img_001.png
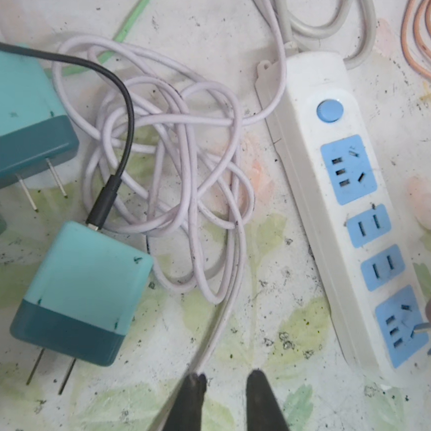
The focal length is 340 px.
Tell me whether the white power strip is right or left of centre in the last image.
right
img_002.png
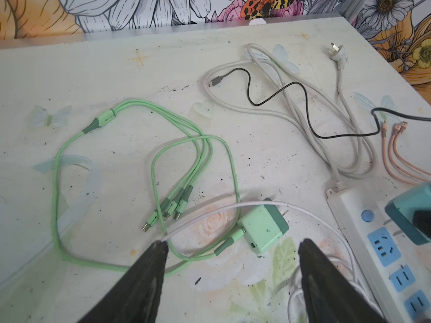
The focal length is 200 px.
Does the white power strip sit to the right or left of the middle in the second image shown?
right
